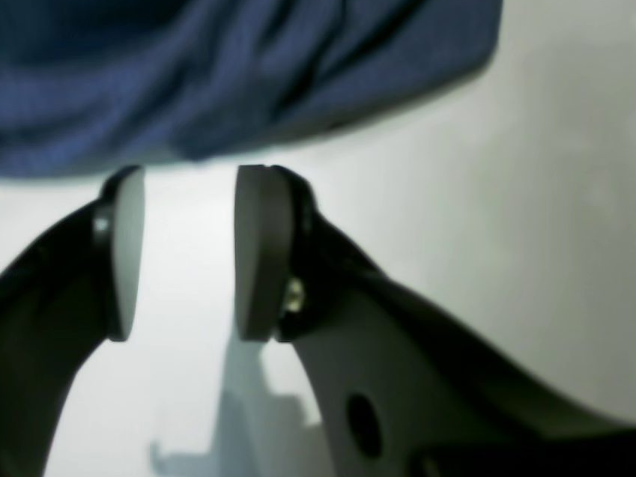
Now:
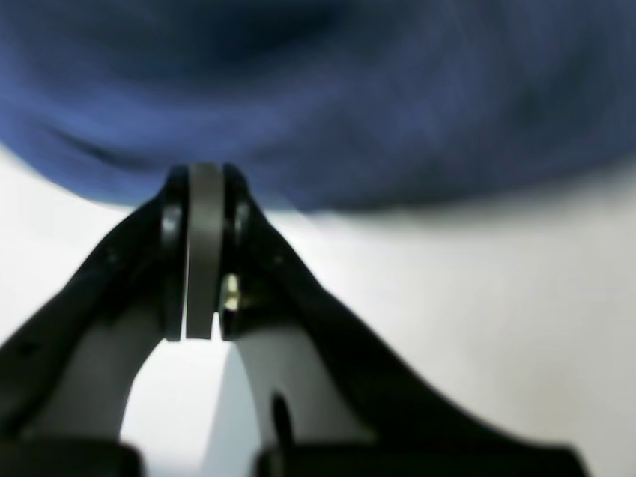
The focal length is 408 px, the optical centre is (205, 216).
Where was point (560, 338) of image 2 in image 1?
[424, 211]
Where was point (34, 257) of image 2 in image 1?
out of view
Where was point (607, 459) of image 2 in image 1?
[484, 316]
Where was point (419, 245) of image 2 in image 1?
[288, 150]
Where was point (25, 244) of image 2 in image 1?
out of view
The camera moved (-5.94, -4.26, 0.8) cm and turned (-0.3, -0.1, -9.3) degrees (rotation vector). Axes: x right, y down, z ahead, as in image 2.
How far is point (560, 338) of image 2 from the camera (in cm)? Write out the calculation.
Same point in image 1: (424, 211)
Lens distortion: small
Corrected for the turn = (424, 211) rotated by (0.3, 0.1, 9.3) degrees = (423, 244)
Parallax in x = 423 − 560 = -137 px
Pixels from centre = 423 − 205 = 218 px
Depth = (focal length × move right − pixels from centre × move ahead) / parallax = (408 × (-5.94) − 218 × 0.8) / (-137) = (-2423.52 − 174.4) / (-137) = -2597.92 / (-137) = 19.0 cm
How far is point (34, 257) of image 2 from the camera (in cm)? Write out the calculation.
Same point in image 1: out of view, so can't triangulate
Depth by eye ≈ 25.9 cm
